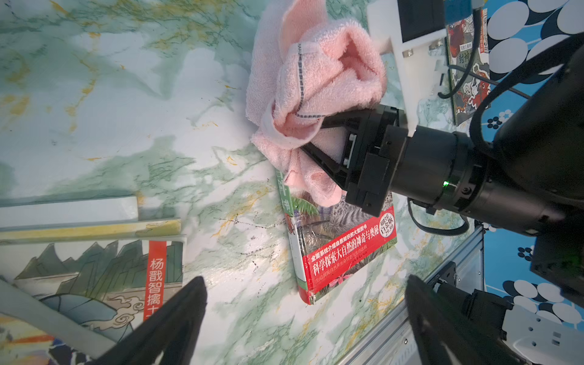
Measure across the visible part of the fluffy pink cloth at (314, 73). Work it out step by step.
Actual size ≈ 12.4 cm
Edge pixels: (276, 167), (337, 20)
Apparent size = sqrt((337 - 276)^2 + (167 - 20)^2) = 159 px
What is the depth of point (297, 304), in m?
0.273
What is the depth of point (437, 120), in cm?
45.5
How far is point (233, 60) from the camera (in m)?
0.212
